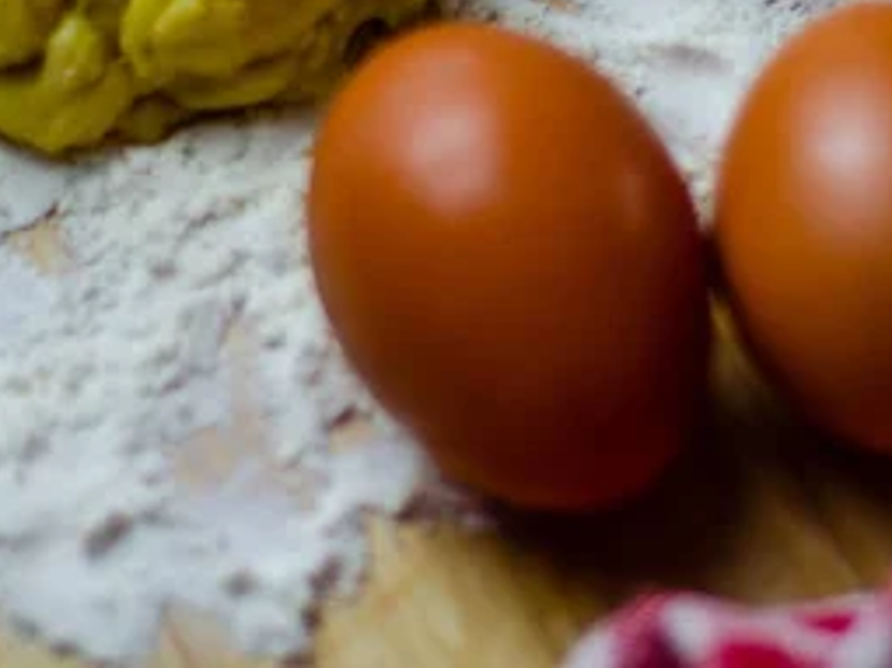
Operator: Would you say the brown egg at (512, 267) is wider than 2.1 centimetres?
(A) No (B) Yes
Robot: (B) Yes
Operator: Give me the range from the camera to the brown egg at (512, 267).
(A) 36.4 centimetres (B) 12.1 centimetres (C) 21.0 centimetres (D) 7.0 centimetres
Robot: (A) 36.4 centimetres
